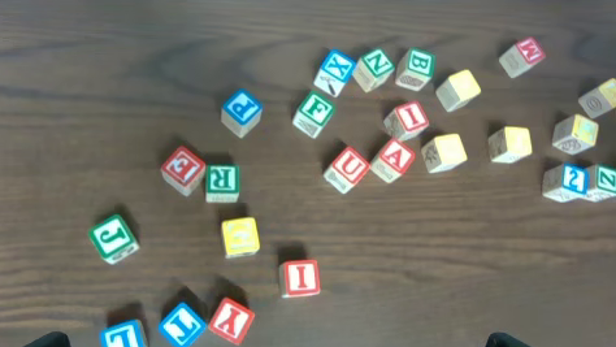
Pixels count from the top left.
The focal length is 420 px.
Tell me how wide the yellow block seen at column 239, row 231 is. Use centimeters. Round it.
3 cm
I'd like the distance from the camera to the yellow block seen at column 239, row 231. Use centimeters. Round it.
38 cm
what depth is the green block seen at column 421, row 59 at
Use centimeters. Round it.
46 cm
